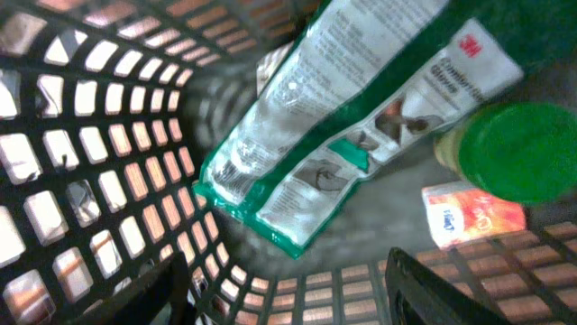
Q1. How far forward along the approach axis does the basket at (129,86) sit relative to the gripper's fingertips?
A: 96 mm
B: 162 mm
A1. B

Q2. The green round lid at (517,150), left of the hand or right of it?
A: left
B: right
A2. B

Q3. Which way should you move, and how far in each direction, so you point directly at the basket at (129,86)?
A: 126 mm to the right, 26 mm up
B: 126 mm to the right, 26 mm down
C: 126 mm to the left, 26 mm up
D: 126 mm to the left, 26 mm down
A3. C

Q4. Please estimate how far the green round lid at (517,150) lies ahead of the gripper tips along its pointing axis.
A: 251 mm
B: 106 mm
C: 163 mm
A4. B

